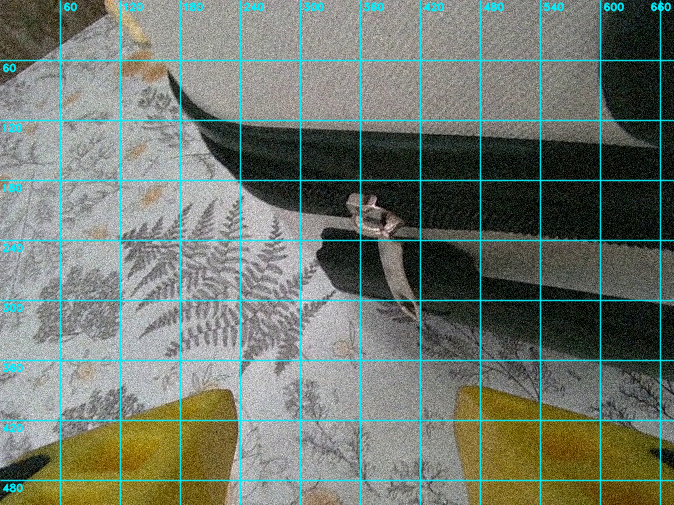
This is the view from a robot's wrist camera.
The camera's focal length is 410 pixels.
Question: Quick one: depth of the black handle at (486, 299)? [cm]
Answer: 11.2 centimetres

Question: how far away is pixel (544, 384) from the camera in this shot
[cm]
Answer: 16.3 centimetres

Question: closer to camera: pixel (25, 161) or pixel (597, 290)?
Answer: Pixel (597, 290)

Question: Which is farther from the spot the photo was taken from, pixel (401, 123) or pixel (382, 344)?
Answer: Pixel (382, 344)

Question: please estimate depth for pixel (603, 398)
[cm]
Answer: 15.5 centimetres

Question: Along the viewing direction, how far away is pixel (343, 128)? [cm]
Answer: 9.3 centimetres

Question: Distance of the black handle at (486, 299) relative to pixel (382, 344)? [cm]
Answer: 8.4 centimetres

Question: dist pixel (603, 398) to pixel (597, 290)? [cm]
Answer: 7.4 centimetres

